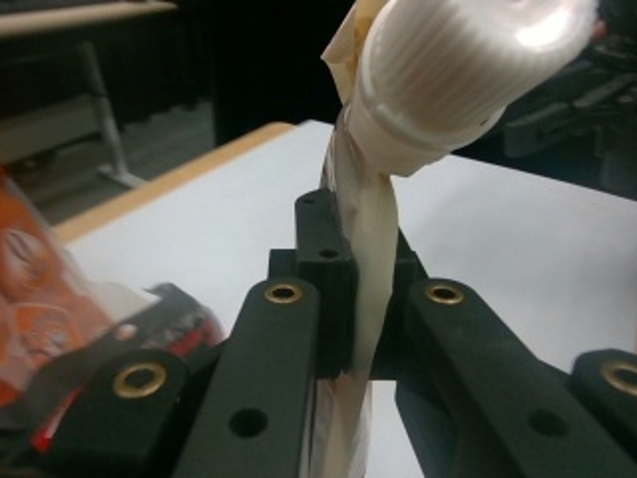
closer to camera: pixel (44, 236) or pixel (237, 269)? pixel (44, 236)
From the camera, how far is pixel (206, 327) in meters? 0.214
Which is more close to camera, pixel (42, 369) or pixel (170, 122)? pixel (42, 369)
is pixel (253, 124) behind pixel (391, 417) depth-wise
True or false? true
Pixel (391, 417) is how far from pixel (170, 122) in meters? 2.497
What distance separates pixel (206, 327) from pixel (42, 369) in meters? 0.077
